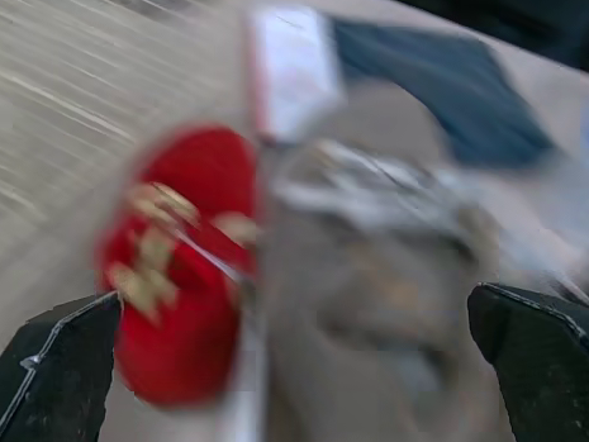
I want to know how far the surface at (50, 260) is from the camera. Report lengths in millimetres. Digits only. 244
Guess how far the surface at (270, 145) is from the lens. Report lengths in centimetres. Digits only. 33.5
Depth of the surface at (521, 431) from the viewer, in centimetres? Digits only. 8.6
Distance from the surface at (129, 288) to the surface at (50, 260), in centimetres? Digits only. 8.2
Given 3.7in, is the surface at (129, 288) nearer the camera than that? nope
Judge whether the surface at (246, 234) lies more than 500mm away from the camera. nope
